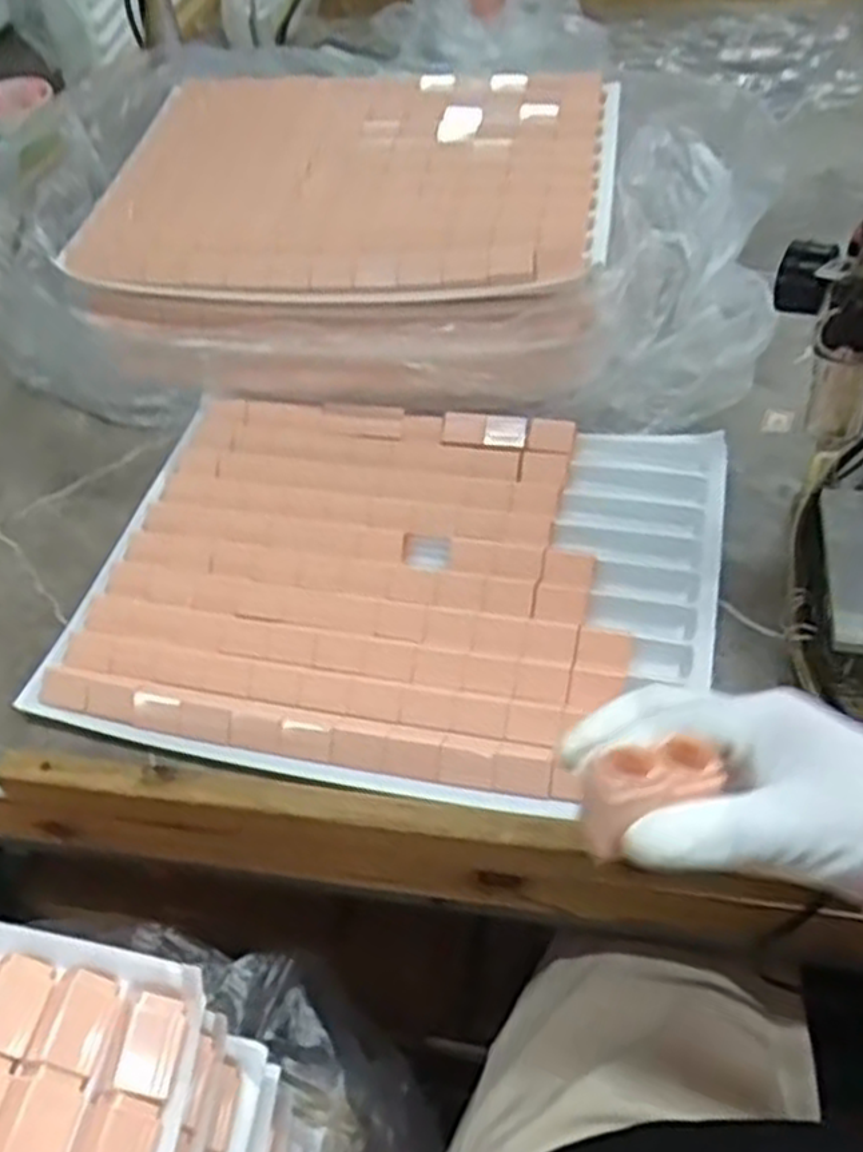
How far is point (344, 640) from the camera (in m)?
0.597
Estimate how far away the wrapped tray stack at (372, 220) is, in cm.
75.0
